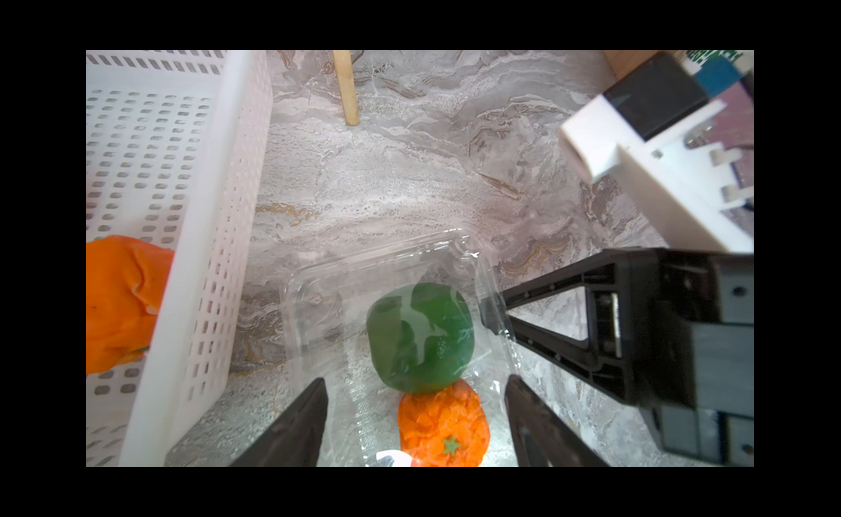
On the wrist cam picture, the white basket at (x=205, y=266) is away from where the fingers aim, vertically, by 36mm up.
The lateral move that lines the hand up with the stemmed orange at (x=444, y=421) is 16mm to the right.
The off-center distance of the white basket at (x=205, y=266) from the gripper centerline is 95mm to the left.
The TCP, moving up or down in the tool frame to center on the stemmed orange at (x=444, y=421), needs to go 54mm down.
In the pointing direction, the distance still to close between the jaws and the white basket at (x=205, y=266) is 29mm.
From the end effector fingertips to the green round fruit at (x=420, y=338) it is 43mm.
